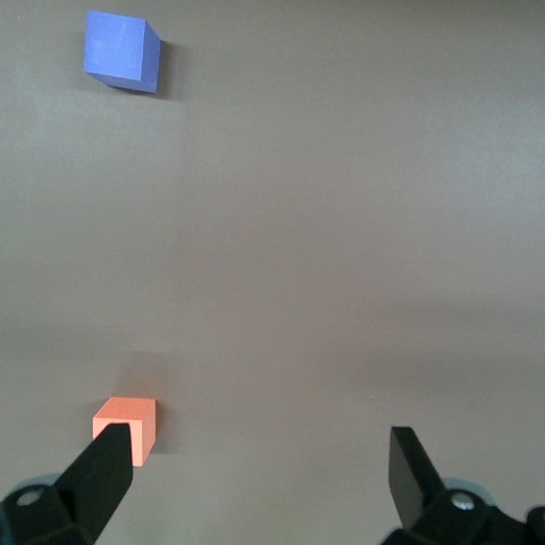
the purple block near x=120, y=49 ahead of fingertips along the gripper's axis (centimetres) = 32.5
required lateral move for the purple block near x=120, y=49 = left
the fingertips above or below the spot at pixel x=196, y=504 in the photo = above
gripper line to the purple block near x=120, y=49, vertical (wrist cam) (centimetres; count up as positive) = 25.9
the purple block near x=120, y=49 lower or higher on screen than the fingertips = higher
